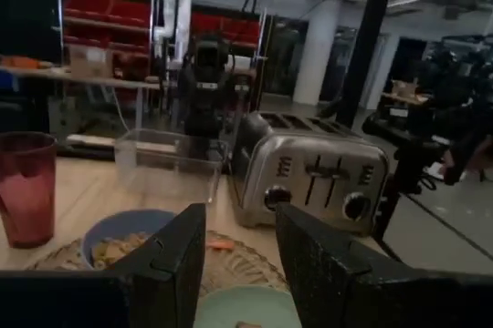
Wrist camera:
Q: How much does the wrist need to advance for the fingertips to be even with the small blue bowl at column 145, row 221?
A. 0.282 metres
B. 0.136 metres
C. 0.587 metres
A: A
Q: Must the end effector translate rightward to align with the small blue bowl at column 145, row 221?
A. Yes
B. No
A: B
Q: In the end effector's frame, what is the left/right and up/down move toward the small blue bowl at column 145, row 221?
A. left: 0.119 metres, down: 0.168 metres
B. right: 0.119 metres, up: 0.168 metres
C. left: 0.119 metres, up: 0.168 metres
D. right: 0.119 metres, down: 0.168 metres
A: A
